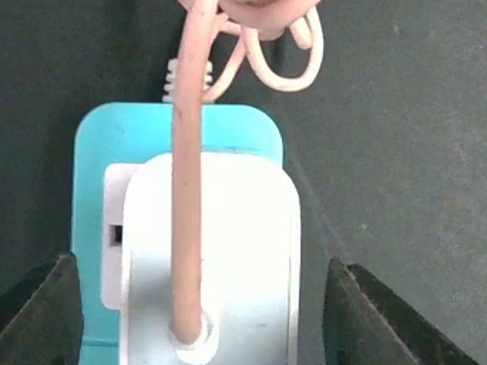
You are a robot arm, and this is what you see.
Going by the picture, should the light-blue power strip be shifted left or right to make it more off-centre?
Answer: left
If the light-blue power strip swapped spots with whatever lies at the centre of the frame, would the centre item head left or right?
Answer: left
